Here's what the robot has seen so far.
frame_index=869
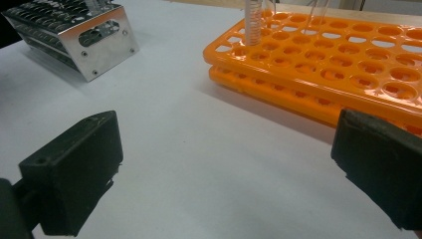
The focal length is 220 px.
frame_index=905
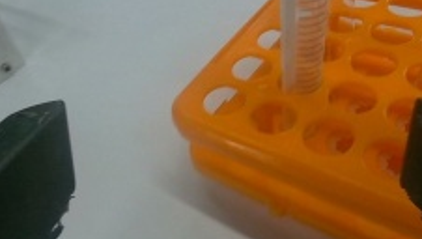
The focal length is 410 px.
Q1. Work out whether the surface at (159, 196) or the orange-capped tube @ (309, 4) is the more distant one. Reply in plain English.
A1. That would be the surface at (159, 196).

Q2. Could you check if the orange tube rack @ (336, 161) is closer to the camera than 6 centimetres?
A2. No.

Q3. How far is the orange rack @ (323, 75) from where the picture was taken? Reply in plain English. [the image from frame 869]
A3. Roughly 18.7 centimetres.

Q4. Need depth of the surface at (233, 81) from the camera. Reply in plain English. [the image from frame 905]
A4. Somewhere near 17.4 centimetres.

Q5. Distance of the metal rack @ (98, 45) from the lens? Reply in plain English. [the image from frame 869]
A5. Around 31.1 centimetres.

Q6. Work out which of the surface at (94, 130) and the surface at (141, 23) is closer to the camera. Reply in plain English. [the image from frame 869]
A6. I'd say the surface at (94, 130).

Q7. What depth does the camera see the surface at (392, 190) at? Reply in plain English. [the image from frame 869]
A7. I'd say 6.5 centimetres.

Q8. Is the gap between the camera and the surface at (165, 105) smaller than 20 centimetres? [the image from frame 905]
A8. No.

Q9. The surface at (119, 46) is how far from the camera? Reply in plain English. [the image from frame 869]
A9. That's 33.5 centimetres.

